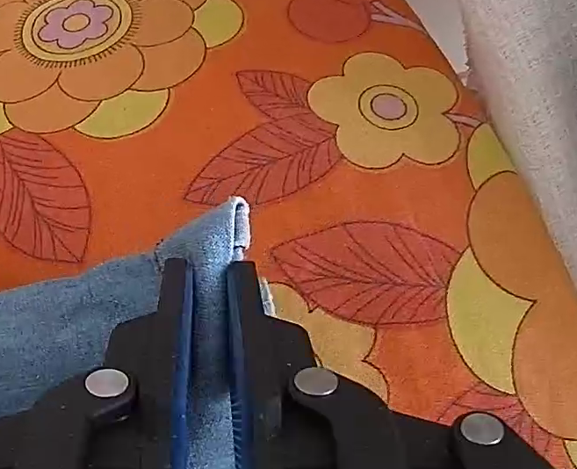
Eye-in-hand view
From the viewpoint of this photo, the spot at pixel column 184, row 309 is 0.105m away.
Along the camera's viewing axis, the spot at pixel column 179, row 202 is 0.210m out.
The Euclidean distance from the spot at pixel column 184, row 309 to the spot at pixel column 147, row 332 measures 0.010m.
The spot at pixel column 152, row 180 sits 0.215m from the camera.
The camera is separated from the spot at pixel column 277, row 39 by 0.258m.
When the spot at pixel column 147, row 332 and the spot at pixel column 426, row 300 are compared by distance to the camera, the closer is the spot at pixel column 147, row 332.
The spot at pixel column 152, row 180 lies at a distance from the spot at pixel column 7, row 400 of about 0.108m.
